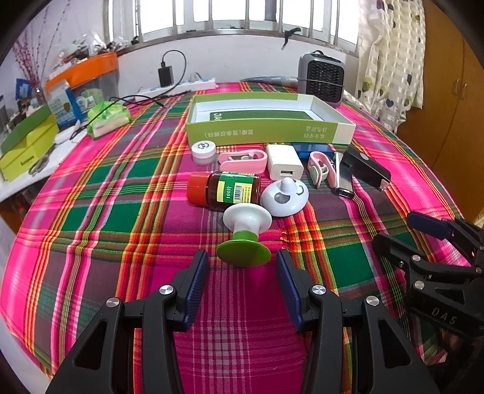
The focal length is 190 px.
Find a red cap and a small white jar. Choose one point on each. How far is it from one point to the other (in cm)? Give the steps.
Red cap: pixel (197, 189), depth ≈ 13.9 cm
Small white jar: pixel (204, 150), depth ≈ 18.8 cm
Difference across the image ≈ 4.6 cm
Depth difference = 18.8 − 13.9 = 4.9 cm
Total distance = √(difference across the image² + depth difference²) = √(4.6² + 4.9²) = 6.7 cm
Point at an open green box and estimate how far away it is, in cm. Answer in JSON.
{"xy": [266, 121], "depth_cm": 20.5}
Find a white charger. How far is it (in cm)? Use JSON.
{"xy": [284, 165], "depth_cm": 17.1}
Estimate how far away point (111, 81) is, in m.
0.451
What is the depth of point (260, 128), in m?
0.211
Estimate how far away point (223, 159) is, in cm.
19.1
